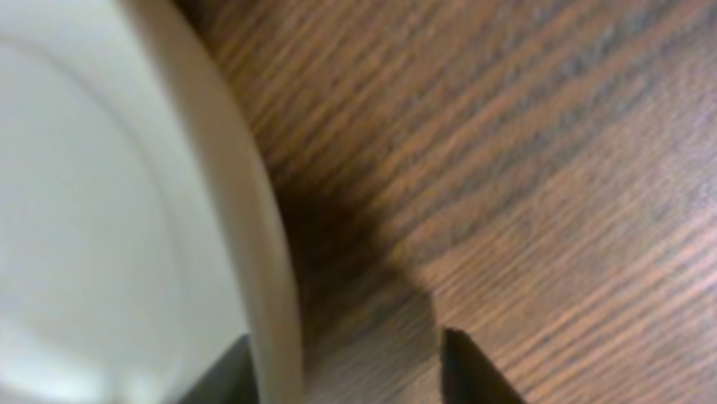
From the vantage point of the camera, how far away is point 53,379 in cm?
12.7

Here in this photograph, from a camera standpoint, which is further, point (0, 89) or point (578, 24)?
point (0, 89)

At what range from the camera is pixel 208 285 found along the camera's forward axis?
0.108m

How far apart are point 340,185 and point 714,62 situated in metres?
0.068

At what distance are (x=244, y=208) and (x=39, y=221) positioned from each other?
0.054 metres

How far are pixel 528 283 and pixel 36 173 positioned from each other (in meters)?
0.109

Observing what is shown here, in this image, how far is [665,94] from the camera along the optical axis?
0.086 meters

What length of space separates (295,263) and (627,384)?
0.069m

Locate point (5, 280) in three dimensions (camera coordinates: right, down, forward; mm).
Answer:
(-88, 20, 123)

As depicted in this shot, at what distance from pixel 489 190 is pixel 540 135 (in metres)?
0.014

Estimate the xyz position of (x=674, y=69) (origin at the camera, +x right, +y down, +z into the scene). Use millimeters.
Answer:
(53, -22, 85)

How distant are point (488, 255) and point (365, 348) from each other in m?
0.034

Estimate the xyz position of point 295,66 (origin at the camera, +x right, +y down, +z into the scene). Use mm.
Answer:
(-13, -28, 100)

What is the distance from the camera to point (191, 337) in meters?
0.113

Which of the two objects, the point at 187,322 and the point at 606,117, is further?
the point at 187,322

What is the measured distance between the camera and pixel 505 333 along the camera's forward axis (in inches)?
4.04

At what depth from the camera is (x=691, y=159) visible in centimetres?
8.7

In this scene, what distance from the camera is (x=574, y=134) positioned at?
0.091 metres

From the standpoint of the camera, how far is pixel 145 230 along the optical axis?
108 mm

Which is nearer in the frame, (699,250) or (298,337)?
(699,250)

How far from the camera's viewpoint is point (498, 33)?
0.090 metres
